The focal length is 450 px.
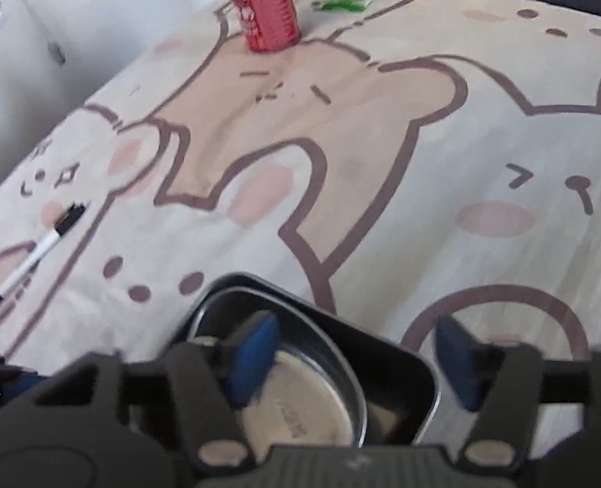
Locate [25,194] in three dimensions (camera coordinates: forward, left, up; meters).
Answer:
(0.452, 0.323, 0.052)

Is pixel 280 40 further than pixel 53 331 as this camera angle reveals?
Yes

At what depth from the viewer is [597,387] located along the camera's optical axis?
0.066 m

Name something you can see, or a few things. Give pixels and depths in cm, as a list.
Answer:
- red drink can [265, 9]: 43.6 cm
- pink-and-cream cartoon-bear tablecloth [478, 148]: 31.8 cm

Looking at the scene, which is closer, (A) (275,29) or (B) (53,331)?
(B) (53,331)

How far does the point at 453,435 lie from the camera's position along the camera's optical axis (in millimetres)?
197

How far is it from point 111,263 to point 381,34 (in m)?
0.356

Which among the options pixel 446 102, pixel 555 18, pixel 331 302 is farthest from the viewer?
pixel 555 18

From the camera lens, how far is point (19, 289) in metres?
0.361

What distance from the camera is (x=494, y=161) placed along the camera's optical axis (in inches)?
12.07

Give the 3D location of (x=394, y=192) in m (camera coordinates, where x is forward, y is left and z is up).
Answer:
(0.315, -0.066, 0.036)

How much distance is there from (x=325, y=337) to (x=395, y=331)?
74 mm

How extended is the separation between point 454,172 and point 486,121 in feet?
0.214

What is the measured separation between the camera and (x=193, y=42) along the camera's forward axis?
21.72 inches

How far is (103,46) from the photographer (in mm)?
917

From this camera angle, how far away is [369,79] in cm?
40.1

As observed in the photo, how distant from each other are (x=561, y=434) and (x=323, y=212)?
8.40 inches

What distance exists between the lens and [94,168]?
1.428 feet
